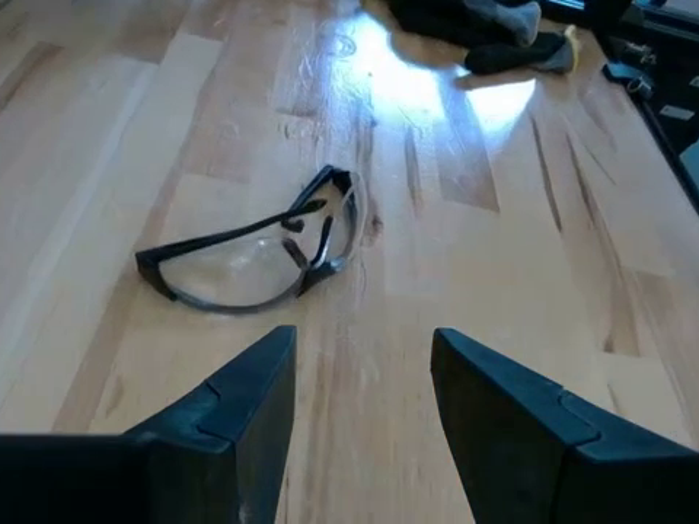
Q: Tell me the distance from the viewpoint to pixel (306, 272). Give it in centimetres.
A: 25.5 cm
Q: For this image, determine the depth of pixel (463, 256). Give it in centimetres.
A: 31.0 cm
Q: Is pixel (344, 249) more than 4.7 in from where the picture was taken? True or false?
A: True
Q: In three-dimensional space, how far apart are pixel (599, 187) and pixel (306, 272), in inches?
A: 10.9 in
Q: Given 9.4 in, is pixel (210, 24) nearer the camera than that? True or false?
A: False
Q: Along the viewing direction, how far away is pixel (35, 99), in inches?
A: 11.5 in
